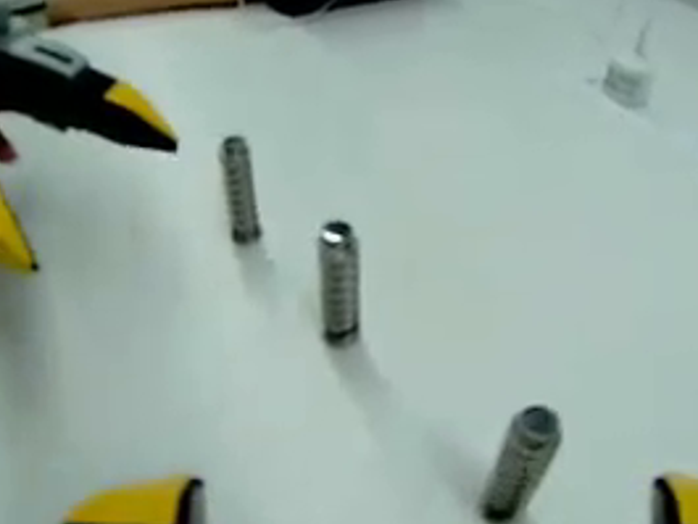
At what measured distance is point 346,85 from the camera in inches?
17.50

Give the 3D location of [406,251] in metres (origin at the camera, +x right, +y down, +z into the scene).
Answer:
(0.030, -0.005, 0.283)

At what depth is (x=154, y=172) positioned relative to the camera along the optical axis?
0.345 m

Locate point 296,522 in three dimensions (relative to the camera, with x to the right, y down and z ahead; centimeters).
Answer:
(-2.0, 8.9, 17.5)

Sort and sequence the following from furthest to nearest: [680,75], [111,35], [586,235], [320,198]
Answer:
1. [111,35]
2. [680,75]
3. [320,198]
4. [586,235]

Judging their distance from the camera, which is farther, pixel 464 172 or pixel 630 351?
pixel 464 172

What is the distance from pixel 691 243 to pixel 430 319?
0.570 ft

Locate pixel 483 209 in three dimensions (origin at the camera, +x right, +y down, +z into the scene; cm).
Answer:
(7.7, -3.0, 31.1)

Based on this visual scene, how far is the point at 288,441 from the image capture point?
20.1 cm

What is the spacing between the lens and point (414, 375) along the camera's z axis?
0.224m

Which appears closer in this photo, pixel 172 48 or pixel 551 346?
pixel 551 346

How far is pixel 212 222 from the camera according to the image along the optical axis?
0.304 m

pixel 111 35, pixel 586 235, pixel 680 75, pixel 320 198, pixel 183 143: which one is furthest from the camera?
pixel 111 35

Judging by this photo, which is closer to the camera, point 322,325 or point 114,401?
point 114,401

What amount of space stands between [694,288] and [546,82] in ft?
0.899

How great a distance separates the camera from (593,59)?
0.522m

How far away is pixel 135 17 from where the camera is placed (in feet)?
2.084

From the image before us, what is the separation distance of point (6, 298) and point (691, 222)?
40.4 cm

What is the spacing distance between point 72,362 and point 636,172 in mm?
362

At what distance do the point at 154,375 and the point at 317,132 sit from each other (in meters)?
0.220

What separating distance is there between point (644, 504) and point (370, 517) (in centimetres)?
10.0

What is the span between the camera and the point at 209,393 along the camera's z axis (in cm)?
21.7

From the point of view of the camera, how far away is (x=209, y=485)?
186 mm
